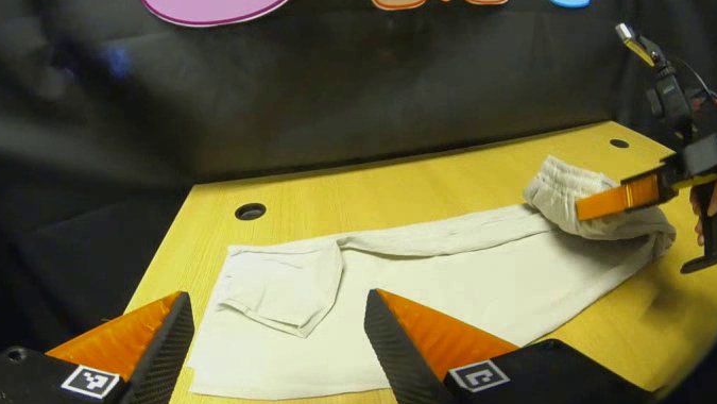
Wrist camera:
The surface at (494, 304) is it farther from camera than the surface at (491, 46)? no
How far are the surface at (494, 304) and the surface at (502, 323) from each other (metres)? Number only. 0.03
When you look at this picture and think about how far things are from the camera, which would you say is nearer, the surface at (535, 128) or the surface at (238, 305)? surface at (238, 305)
